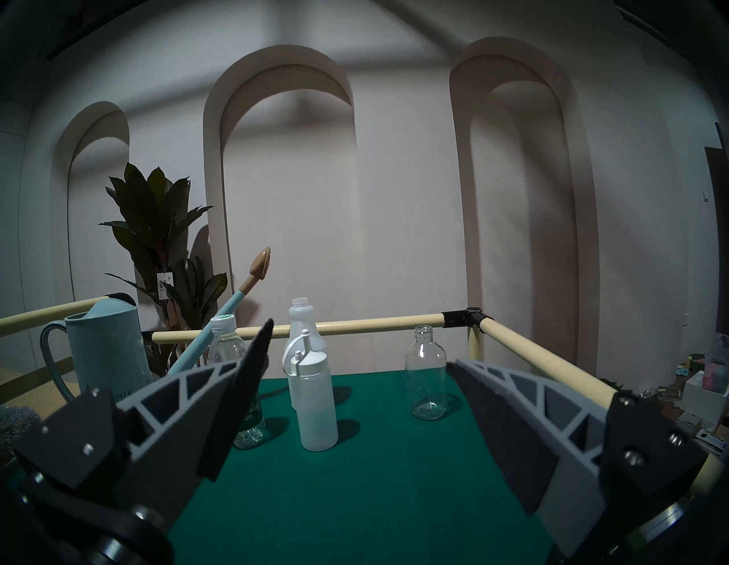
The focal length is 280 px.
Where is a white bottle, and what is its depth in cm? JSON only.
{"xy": [309, 377], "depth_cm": 34.1}
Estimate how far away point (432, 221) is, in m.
1.367
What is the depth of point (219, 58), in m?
1.291
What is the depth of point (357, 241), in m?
1.560
